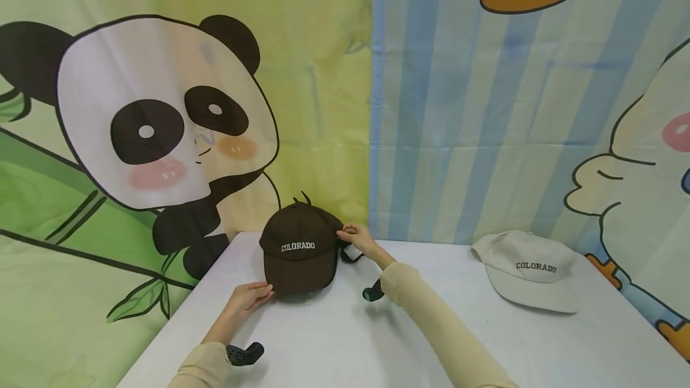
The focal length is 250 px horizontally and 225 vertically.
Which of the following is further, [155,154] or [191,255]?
[191,255]

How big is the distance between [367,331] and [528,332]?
0.32 meters

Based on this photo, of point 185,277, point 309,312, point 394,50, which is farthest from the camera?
point 185,277

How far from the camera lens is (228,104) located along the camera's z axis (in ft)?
1.94

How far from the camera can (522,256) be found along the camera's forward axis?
60.6 cm

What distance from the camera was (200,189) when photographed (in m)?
0.60

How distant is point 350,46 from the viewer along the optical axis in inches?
19.88

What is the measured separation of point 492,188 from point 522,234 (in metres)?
0.16

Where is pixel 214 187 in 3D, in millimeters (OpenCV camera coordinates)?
(-353, -22, 672)

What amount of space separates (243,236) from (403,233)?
48.3cm

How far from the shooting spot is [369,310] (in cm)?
55.5

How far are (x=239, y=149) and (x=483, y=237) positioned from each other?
2.305ft

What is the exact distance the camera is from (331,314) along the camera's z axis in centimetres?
54.7

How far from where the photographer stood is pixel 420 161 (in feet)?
1.96

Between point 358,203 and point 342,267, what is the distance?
192 mm

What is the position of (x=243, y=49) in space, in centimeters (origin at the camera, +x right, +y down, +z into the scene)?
(-21.3, -33.0, 51.8)

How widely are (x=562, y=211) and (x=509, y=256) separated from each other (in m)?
0.19

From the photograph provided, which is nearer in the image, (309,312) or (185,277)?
(309,312)

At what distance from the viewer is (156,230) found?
1.820 feet

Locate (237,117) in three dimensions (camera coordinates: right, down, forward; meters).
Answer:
(-0.263, -0.204, 0.601)

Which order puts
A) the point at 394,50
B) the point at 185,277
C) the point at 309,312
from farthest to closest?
the point at 185,277 → the point at 309,312 → the point at 394,50

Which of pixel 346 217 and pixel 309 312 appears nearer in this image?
pixel 309 312

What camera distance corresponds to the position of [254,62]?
1.740 feet
